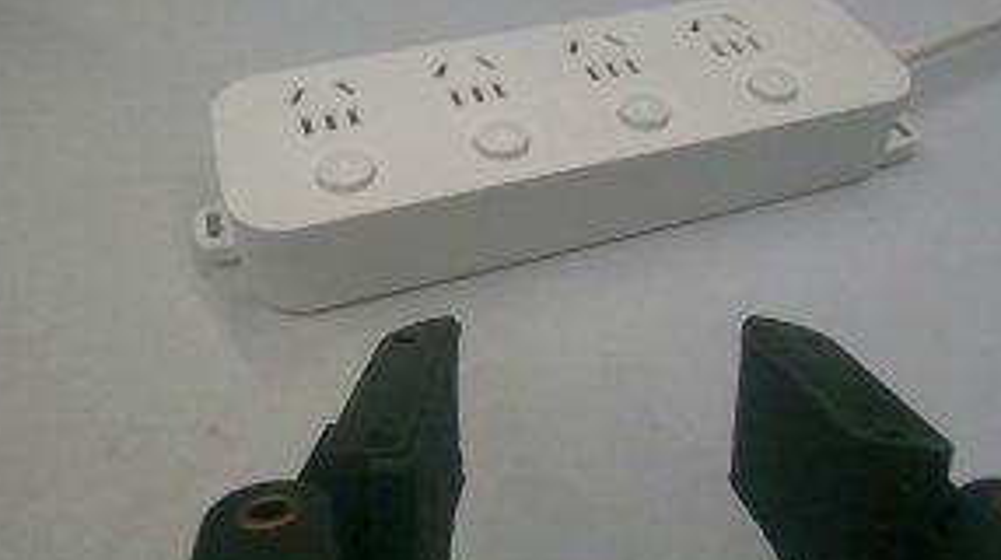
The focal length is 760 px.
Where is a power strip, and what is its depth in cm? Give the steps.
Location: (428, 162)
Endpoints: (216, 205), (909, 82)
Size in the image = √((909 − 216)² + (205 − 82)²) = 704 px
True size ≈ 20.0 cm
Depth = focal length × true size / size in the image = 760 × 20.0 / 704 = 21.6 cm
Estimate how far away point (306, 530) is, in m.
0.066
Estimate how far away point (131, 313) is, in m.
0.204
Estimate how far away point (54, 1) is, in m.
0.298
